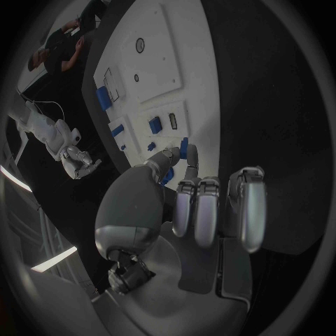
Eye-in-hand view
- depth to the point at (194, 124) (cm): 14
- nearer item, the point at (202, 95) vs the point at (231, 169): point at (202, 95)
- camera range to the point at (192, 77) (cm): 11
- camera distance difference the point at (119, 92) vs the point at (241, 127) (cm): 8
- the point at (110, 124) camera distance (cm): 31
